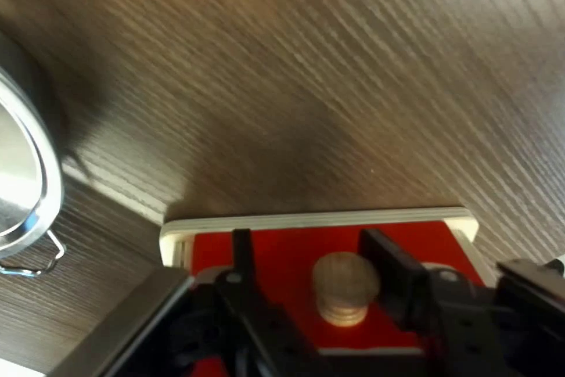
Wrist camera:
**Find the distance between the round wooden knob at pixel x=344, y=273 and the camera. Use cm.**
about 14.7 centimetres

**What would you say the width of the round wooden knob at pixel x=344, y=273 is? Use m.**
about 0.022 metres

